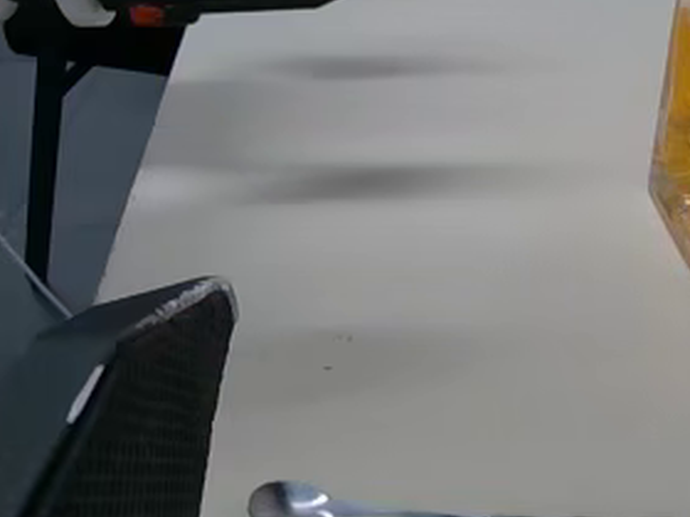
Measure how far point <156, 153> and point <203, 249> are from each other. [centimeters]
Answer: Approximately 6.5 centimeters
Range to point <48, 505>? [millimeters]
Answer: Approximately 64 millimeters
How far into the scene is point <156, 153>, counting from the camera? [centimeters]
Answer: Approximately 41.8 centimeters
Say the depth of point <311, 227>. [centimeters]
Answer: Approximately 38.1 centimeters
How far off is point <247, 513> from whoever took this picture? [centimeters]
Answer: Approximately 28.9 centimeters
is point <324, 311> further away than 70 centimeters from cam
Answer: No
